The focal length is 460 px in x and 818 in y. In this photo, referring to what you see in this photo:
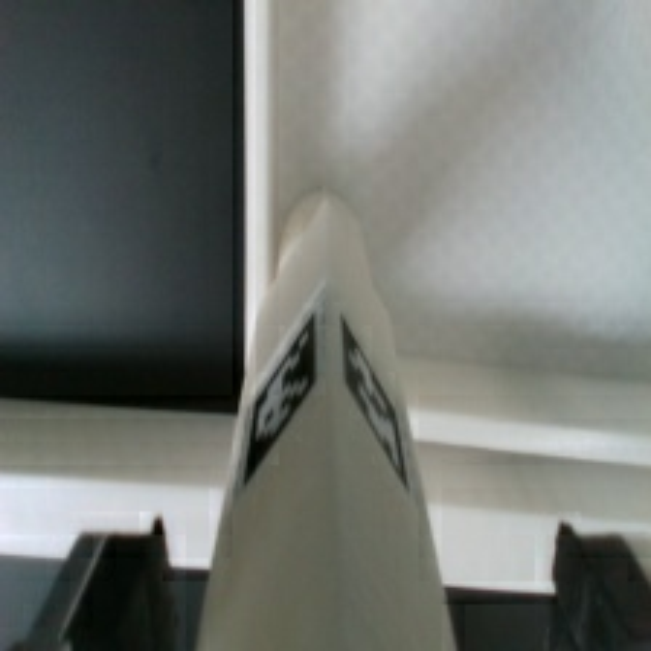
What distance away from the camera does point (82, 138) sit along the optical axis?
0.163 meters

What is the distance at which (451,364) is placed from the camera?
0.180 m

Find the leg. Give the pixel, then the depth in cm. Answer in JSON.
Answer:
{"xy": [321, 437], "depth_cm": 7.9}

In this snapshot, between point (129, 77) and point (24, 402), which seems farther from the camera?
point (24, 402)

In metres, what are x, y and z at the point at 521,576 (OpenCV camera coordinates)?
(0.072, 0.054, 0.173)

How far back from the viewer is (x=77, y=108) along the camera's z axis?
0.161 meters

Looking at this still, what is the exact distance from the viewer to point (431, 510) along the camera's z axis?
0.554ft

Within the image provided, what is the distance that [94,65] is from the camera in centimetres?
15.8

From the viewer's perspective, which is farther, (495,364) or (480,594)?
(480,594)

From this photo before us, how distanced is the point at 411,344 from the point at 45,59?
14.2cm

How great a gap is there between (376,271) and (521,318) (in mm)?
58

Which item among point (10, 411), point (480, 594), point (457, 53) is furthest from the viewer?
point (480, 594)

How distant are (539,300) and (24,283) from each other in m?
0.196

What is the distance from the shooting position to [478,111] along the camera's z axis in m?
0.161

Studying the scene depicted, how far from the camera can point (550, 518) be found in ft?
0.556

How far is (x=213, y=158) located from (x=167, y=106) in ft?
0.060

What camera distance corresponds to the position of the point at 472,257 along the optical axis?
0.172 meters

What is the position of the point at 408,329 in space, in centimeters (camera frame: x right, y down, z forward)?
(3.0, 0.2, 17.8)
